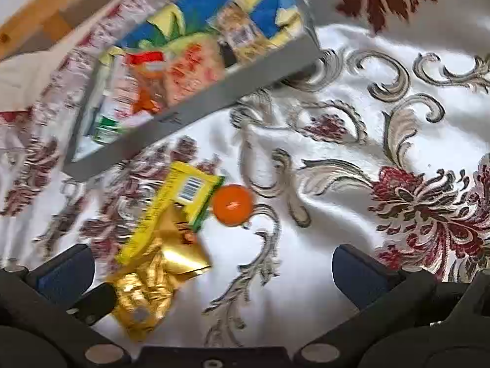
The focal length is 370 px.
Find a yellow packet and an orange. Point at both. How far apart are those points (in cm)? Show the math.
Yellow packet: at (188, 187), depth ≈ 32.7 cm
Orange: at (232, 202), depth ≈ 30.2 cm
Difference across the image ≈ 3.9 cm
Depth difference = 32.7 - 30.2 = 2.5 cm
Straight-line distance = √(difference across the image² + depth difference²) = √(3.9² + 2.5²) = 4.6 cm
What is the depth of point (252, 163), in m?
0.314
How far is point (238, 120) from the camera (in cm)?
35.4
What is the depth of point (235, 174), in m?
0.321
